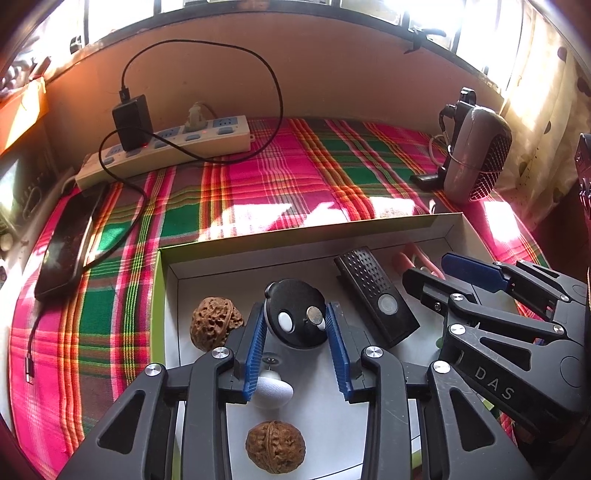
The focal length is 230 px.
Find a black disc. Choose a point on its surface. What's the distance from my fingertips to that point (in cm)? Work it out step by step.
Where the fingertips would meet: pixel (294, 310), depth ≈ 13.1 cm
Black disc: pixel (296, 318), depth ≈ 10.4 cm
Ahead = object depth - fingertip depth = 10.4 - 13.1 = -2.7 cm
Right of the fingertips ≈ 0.1 cm
Down from the fingertips ≈ -0.3 cm
Distance = √(ahead² + right² + down²) = √((-2.7)² + 0.1² + (-0.3)²) = 2.7 cm
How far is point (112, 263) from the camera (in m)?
0.147
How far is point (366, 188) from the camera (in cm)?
22.9
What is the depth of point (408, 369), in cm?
6.8
